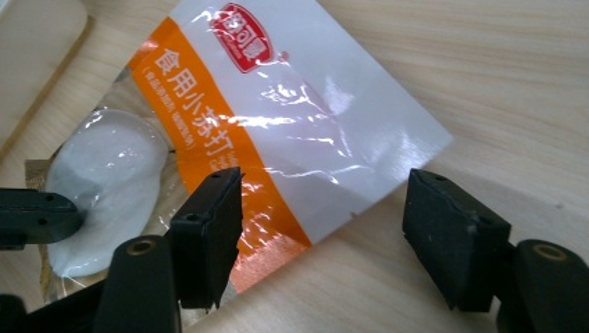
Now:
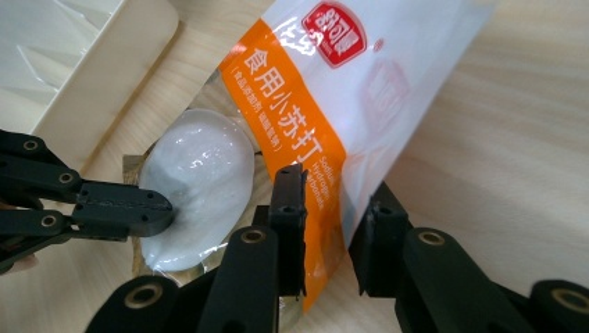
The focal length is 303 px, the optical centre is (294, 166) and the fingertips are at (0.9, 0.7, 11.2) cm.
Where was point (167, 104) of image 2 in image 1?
[79, 105]
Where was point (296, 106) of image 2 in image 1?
[209, 107]
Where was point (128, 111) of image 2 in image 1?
[35, 114]
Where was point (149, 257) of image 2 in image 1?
[56, 264]
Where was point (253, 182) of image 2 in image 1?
[162, 176]
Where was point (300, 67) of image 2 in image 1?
[211, 69]
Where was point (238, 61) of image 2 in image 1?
[148, 61]
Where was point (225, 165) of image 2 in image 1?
[139, 165]
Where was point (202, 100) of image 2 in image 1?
[112, 100]
